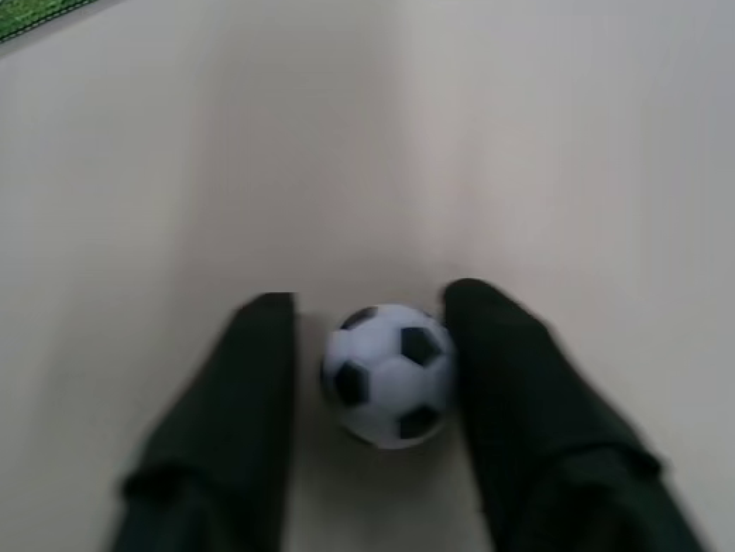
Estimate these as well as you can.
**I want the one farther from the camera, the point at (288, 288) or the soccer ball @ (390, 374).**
the point at (288, 288)

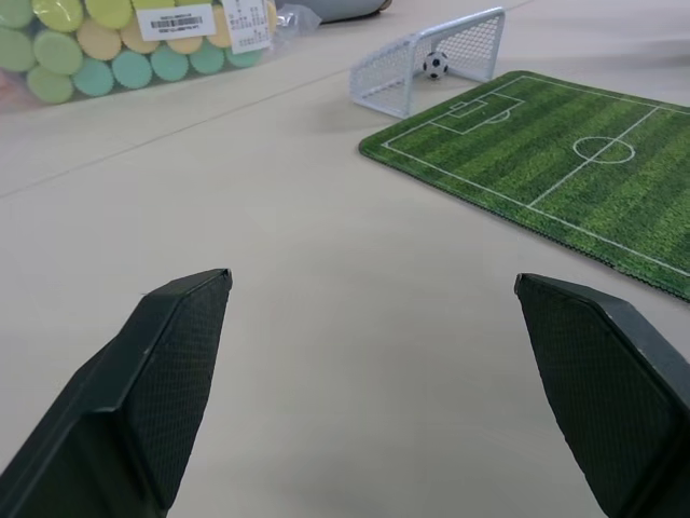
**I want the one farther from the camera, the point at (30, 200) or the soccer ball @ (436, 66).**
the soccer ball @ (436, 66)

